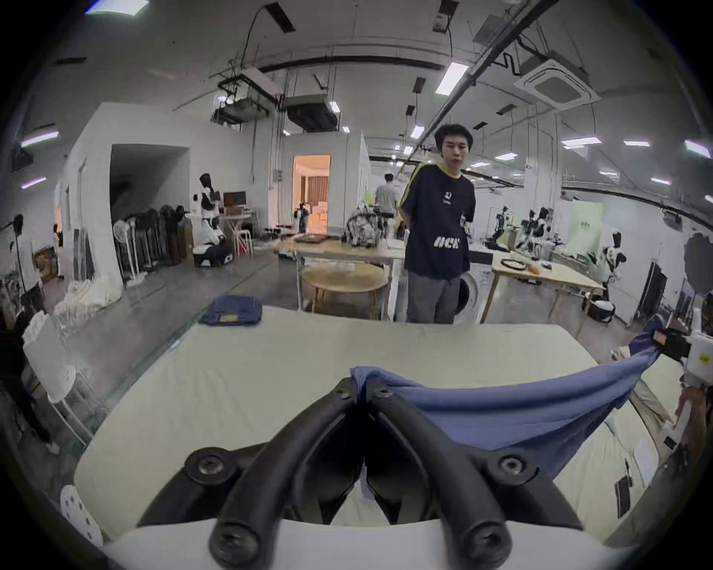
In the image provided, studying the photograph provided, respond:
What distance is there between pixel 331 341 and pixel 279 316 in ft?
0.939

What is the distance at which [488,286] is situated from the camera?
1.398 metres

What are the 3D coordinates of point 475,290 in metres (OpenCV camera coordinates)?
(0.864, 0.031, 1.389)

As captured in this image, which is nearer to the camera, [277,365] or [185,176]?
[277,365]

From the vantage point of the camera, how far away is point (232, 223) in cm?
368.8

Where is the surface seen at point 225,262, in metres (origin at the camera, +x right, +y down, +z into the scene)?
(-2.187, -0.389, 3.091)

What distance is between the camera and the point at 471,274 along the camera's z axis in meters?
1.335

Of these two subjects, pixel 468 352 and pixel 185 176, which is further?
pixel 185 176

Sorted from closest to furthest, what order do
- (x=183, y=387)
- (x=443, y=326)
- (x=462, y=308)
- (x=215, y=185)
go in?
(x=183, y=387), (x=443, y=326), (x=462, y=308), (x=215, y=185)

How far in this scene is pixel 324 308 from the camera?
2.079 metres

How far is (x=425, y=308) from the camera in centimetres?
116.1

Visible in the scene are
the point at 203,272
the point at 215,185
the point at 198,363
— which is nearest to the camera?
the point at 198,363

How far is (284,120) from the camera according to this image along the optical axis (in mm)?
4645

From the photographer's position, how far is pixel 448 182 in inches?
39.83

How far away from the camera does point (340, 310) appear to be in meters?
2.096

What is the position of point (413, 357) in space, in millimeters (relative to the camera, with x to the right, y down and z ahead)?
(204, 260, 724)

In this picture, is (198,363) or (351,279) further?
(351,279)

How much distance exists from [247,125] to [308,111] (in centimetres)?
198.2

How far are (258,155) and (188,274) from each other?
3.910 metres

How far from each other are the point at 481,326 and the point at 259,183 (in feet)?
19.653

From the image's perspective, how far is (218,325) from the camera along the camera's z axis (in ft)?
2.469

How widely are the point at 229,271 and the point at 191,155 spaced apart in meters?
2.897

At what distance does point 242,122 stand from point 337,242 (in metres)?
5.637
